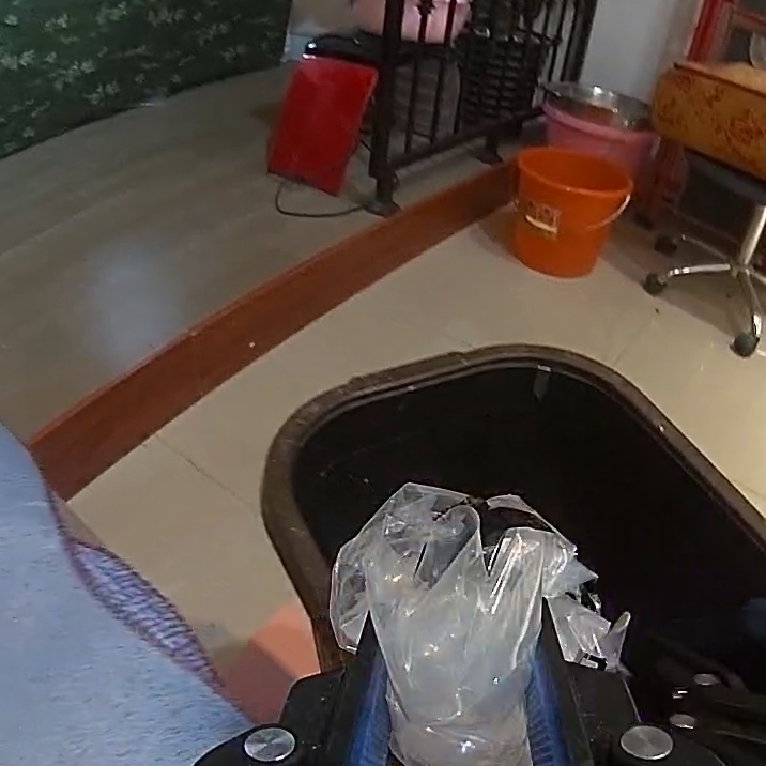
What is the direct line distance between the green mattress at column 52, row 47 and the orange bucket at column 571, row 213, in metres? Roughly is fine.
1.68 metres.
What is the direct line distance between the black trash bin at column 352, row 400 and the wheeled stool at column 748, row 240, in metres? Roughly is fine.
1.48 metres.
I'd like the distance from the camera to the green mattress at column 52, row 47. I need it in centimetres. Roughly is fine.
146 centimetres.
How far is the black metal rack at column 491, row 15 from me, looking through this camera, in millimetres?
1539 millimetres.
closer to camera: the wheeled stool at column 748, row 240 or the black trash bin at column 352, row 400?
The black trash bin.
